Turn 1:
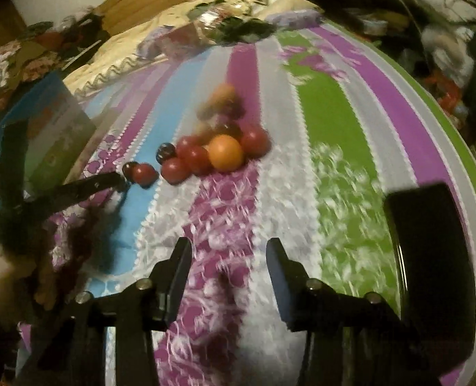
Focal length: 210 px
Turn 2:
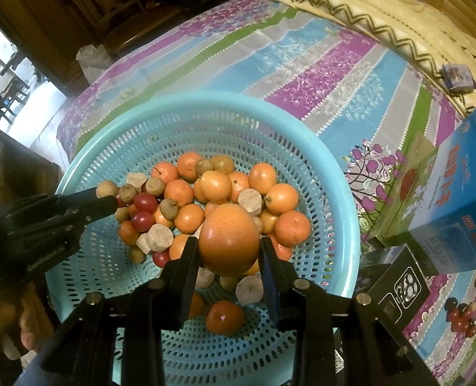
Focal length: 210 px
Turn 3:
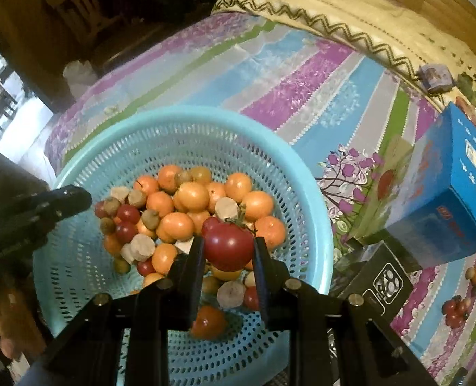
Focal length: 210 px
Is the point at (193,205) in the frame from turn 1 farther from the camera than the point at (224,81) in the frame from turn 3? no
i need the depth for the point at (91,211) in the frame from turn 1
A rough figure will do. 9 inches
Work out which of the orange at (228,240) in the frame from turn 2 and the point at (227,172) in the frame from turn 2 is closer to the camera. the orange at (228,240) in the frame from turn 2
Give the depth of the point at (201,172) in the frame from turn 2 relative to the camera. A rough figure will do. 11 inches
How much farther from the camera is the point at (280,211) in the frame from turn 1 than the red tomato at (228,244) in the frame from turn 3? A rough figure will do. 2 inches
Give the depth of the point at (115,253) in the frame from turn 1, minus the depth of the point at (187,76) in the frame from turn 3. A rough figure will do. -9 inches
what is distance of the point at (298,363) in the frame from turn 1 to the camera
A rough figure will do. 4 inches
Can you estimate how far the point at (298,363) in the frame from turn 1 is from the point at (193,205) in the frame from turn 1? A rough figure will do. 6 inches
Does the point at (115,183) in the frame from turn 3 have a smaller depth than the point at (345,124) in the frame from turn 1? no
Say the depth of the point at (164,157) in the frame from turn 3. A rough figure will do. 12 inches
